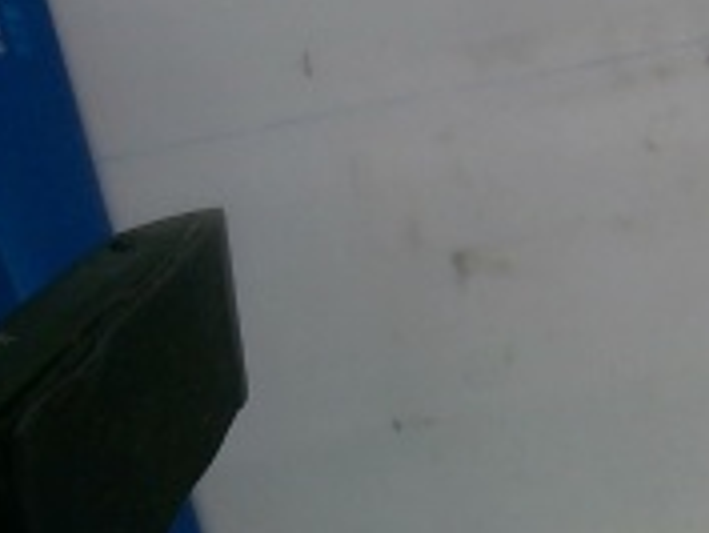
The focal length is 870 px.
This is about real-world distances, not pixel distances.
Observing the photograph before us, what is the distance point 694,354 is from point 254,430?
0.11 metres

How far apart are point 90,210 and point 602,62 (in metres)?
0.12

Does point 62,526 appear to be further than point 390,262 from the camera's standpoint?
No

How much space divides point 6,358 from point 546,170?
14.6 cm

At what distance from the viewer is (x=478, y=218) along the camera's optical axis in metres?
0.20

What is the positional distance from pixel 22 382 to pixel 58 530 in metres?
0.01

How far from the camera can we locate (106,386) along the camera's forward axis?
7.7cm

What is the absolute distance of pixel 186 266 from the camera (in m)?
0.09

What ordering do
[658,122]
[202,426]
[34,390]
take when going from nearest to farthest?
[34,390], [202,426], [658,122]

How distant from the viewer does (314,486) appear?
226 mm

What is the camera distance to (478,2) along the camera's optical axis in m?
0.19

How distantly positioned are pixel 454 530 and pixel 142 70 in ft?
0.44

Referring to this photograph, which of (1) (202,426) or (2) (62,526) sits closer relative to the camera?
(2) (62,526)

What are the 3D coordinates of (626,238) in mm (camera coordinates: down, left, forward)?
(-6, -64, 198)

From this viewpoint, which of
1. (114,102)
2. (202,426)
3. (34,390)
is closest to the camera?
(34,390)

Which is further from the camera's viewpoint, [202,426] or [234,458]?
[234,458]

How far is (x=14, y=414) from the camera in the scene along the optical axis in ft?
0.22

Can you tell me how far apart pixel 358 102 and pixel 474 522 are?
0.11m

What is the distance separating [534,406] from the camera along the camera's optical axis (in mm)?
211

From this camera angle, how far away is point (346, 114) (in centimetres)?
20.5

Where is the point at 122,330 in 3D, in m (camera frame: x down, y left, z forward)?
(0.005, 0.019, 0.079)

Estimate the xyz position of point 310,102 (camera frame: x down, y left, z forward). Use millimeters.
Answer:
(-38, 9, 206)

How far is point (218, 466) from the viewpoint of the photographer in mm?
229
